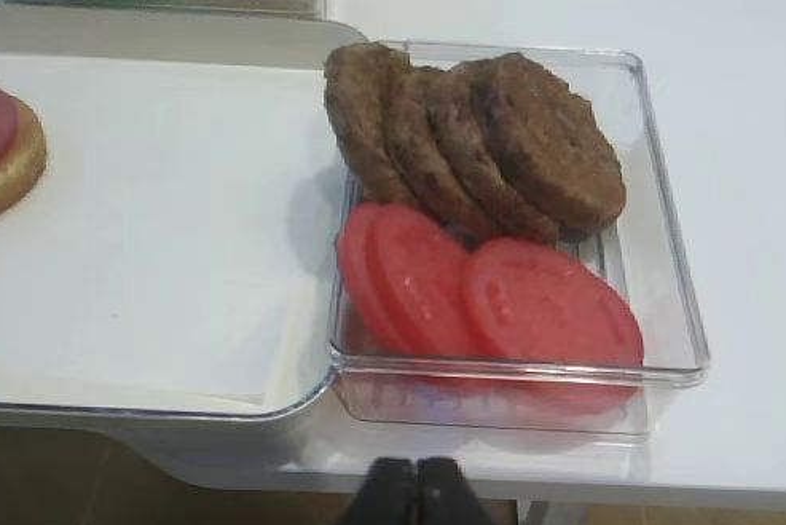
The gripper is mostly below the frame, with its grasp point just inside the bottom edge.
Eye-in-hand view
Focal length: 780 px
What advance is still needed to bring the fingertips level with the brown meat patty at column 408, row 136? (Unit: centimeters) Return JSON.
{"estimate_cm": 22.3}

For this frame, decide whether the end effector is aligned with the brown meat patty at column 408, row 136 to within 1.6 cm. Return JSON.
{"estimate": false}

